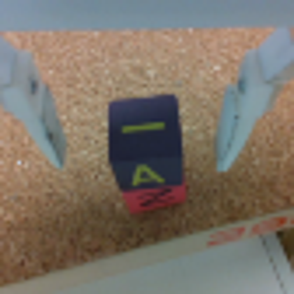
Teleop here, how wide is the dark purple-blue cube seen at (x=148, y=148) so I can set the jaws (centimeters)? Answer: Close to 3.2cm.
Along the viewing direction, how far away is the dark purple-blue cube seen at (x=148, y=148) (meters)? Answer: Close to 0.169m.
